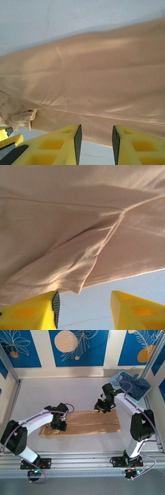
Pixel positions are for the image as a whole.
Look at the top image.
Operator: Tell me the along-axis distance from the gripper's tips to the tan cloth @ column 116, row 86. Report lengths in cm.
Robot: 10.0
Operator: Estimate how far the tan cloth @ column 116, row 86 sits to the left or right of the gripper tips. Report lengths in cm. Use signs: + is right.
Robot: 2.8
